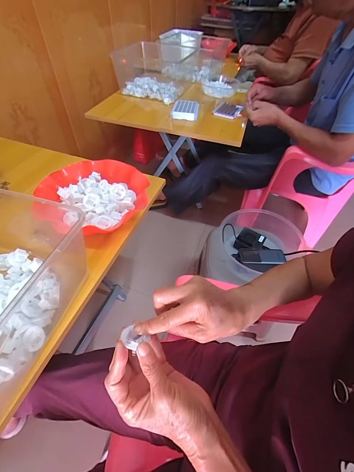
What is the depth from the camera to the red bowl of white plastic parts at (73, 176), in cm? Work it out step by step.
Edges: (33, 195), (147, 195)
Actual size parallel to the image plane ≈ 25.4 cm
Apparent size = 147 − 33 = 114 px
Focal length ≈ 220 px
Depth = focal length × actual size ÷ apparent size = 220 × 25.4 ÷ 114 = 49.0 cm
